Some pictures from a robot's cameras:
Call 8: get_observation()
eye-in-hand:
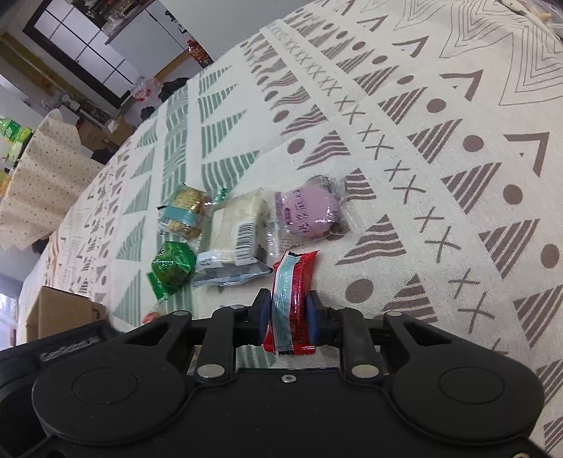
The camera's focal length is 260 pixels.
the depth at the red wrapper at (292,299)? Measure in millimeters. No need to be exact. 126 millimetres.
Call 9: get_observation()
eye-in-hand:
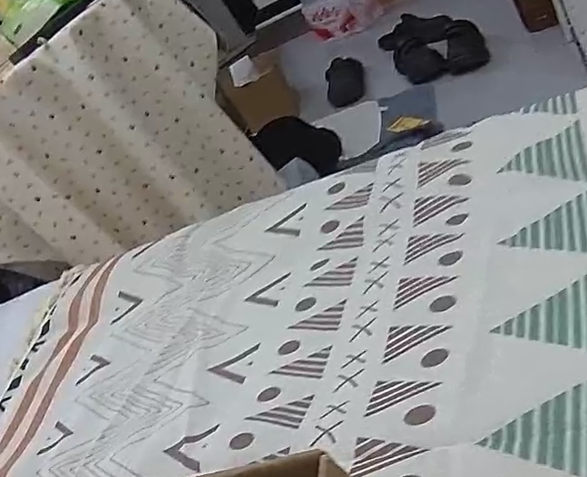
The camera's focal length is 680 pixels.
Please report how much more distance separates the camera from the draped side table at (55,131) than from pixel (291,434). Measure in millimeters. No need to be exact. 447 millimetres.
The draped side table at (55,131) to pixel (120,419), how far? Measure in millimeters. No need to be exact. 463 millimetres.
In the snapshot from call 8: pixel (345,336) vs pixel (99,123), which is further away Pixel (99,123).
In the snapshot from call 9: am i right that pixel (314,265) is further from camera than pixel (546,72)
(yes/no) No.
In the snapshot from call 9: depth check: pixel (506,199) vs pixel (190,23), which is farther Pixel (190,23).
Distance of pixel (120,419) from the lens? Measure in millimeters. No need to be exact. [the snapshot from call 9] 523 millimetres.
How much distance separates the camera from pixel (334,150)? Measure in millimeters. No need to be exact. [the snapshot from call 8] 204 millimetres.
